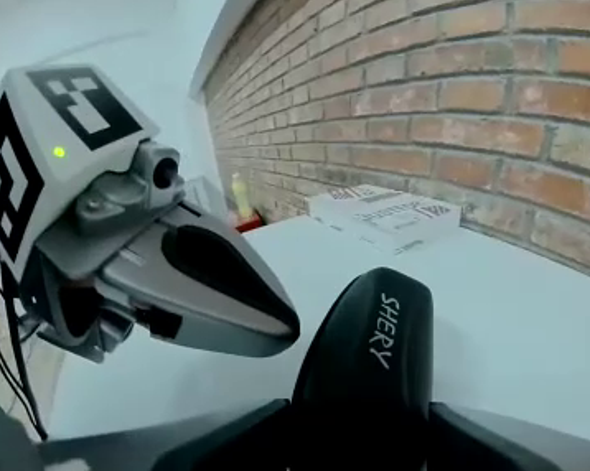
<question>depth from camera for pixel (351, 261)</question>
<answer>Around 12.8in.</answer>
<question>What's the range from the camera to pixel (132, 292)?</question>
<answer>That's 4.0in.</answer>
<question>Pixel (220, 122) vs pixel (559, 163): how much deeper into the scene is the first?</question>
<answer>65.5in, approximately.</answer>
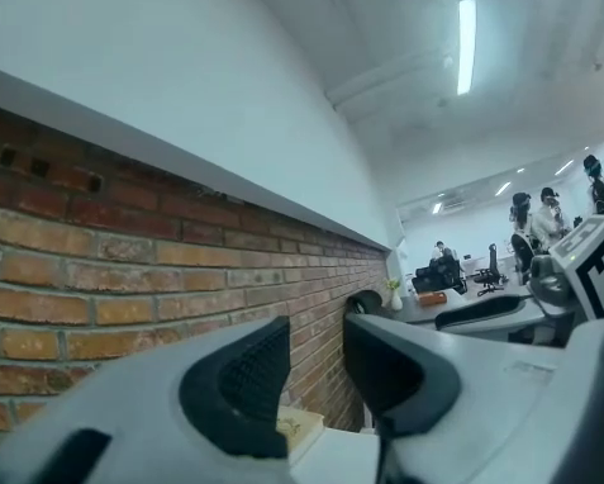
<question>depth from camera for pixel (421, 284)</question>
<answer>Around 102.3in.</answer>
<question>What's the range from the camera to pixel (398, 183)?</question>
<answer>That's 104.6in.</answer>
<question>Pixel (418, 121) vs pixel (356, 186): how much deeper into the scene is the first?</question>
<answer>31.1in, approximately.</answer>
